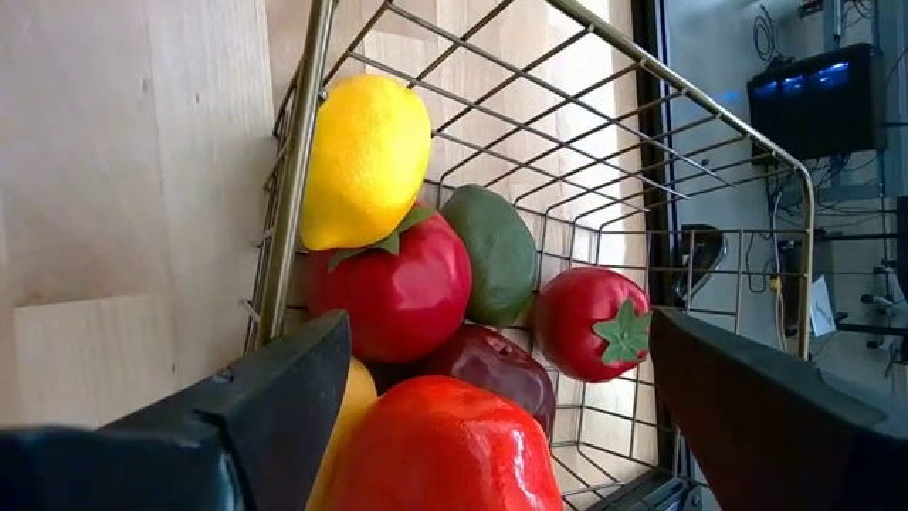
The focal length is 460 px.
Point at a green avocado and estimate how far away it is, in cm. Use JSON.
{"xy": [493, 254], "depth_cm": 22.9}
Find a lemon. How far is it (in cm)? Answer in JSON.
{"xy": [365, 156], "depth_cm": 15.8}
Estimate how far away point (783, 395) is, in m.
0.069
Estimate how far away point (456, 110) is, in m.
0.277
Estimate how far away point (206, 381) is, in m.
0.069
